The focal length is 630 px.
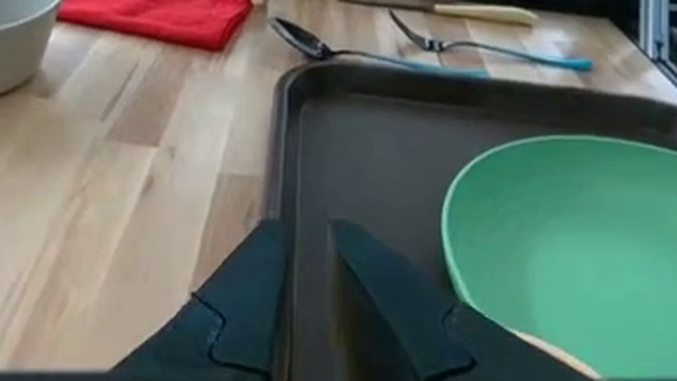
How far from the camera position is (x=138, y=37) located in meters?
0.553

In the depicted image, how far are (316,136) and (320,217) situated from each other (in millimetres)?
95

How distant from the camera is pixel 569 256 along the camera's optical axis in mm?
391

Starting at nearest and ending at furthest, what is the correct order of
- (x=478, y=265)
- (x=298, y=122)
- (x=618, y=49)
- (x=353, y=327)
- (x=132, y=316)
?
(x=353, y=327)
(x=132, y=316)
(x=478, y=265)
(x=298, y=122)
(x=618, y=49)

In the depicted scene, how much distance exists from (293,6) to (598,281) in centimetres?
43.2

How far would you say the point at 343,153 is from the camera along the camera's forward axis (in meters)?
0.451

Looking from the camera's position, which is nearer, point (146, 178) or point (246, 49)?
point (146, 178)

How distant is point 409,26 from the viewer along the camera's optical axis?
0.670 metres

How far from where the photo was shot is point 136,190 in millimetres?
379

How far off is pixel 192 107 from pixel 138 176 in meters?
0.098

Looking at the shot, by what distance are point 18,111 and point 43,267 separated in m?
0.167

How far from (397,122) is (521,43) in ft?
0.826

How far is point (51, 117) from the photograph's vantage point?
428 mm

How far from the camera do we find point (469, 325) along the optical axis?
0.238 ft

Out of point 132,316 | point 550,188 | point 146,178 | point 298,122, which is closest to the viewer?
point 132,316

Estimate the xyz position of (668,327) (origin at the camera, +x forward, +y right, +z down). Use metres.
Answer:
(0.357, 0.171, 0.071)

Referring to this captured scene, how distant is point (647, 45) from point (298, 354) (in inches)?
23.08

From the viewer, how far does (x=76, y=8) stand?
560 millimetres

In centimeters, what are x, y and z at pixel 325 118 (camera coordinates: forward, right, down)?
(48.7, -1.1, -5.6)

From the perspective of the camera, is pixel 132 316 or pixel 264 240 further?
pixel 132 316

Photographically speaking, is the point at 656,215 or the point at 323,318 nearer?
the point at 323,318

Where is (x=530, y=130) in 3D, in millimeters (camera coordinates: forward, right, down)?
(523, 152, -49)

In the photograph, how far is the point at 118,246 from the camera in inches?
13.31
